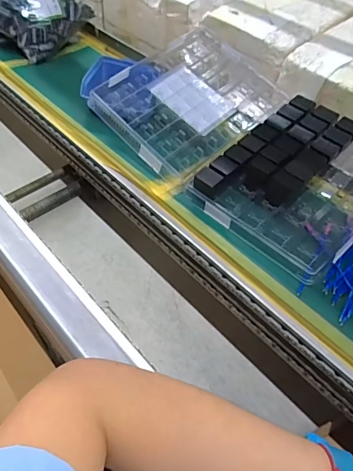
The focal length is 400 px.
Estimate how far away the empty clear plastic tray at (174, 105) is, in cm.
52.7
